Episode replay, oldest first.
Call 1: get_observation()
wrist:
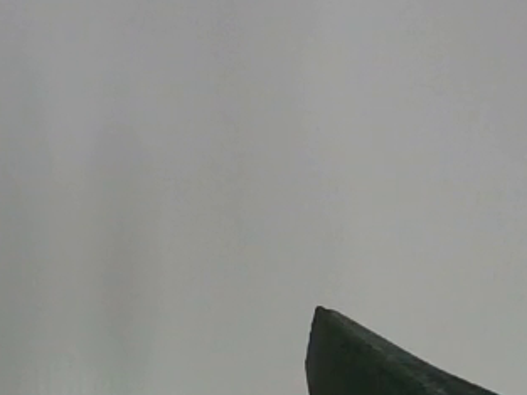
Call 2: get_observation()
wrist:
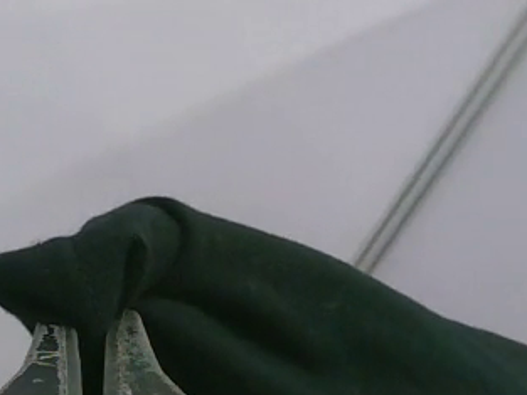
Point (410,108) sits 111cm from the camera.
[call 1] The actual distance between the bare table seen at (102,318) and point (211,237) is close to 8cm.
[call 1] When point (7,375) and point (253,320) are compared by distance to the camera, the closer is point (7,375).
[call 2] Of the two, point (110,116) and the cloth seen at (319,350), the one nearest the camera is the cloth seen at (319,350).
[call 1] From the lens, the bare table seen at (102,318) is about 34cm away.
